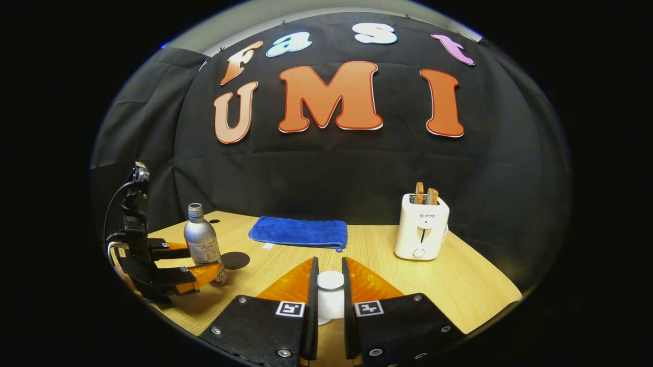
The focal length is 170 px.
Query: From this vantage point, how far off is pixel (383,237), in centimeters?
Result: About 50.2 centimeters.
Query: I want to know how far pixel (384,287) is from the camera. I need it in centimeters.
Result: The depth is 8.7 centimeters.
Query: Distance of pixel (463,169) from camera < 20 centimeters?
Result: Nope.
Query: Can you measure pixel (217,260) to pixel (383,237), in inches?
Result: I get 19.0 inches.
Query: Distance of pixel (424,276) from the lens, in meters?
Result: It's 0.272 meters away.
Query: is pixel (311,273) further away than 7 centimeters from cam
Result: Yep.
